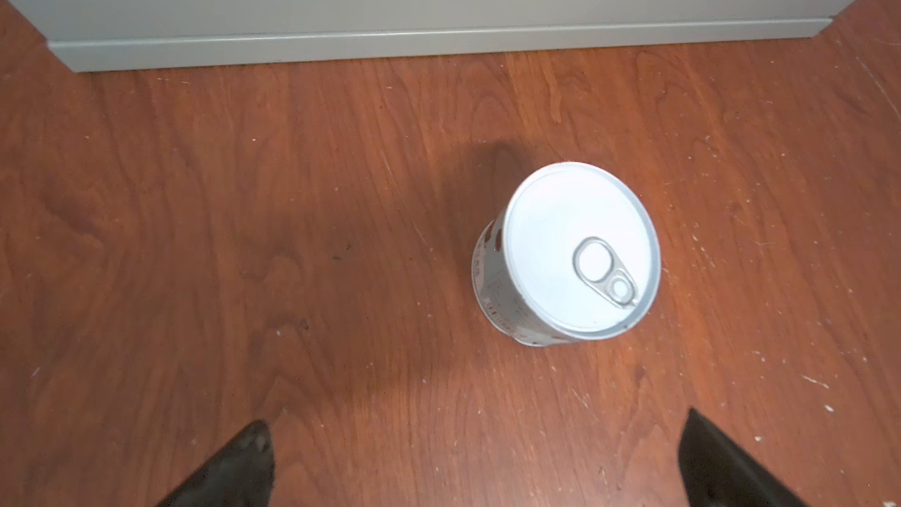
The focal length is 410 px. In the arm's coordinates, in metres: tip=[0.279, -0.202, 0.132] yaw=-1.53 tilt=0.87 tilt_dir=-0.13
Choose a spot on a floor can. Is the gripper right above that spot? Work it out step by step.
Floor can: at (569, 251)
Spot straight below the gripper: (424, 410)
Error right in the image ≈ 0.056 m
Error up in the image ≈ 0.062 m
Image right, in the arm's axes = (cos(yaw), sin(yaw)) = (cos(-1.53), sin(-1.53)) = (0.041, -0.999)
Image up, in the arm's axes = (-sin(yaw), cos(yaw)) = (0.999, 0.041)
Move = error right · image right + error up · image up = 0.056 · (0.041, -0.999) + 0.062 · (0.999, 0.041) = (0.064, -0.053) m
New position = tip + move = (0.279, -0.202) + (0.064, -0.053) = (0.343, -0.255) m
Distance to move = √(0.064² + (-0.053)²) = 0.083 m
Lined up (within 0.02 m)? 0.083 ≥ 0.02, so no
